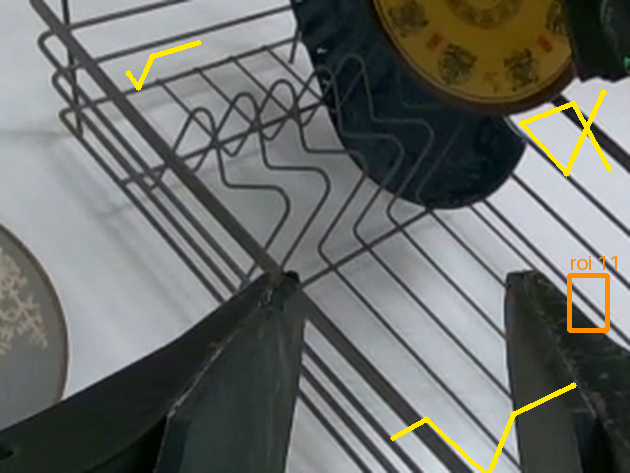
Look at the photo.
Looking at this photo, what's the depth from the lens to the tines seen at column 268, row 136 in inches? It's roughly 23.6 in from the lens.
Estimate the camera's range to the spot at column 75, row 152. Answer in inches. I'd estimate 21.5 in.
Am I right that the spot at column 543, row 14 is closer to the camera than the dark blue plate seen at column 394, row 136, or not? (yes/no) Yes
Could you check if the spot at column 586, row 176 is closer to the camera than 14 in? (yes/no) No
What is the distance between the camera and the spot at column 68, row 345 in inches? I'd estimate 17.6 in.
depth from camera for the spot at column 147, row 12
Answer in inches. 25.3 in from the camera.
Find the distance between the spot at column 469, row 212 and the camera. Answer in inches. It's about 24.1 in away.
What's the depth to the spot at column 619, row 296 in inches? Roughly 23.6 in from the viewpoint.
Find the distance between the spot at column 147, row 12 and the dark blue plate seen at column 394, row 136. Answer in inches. The distance is about 8.3 in.
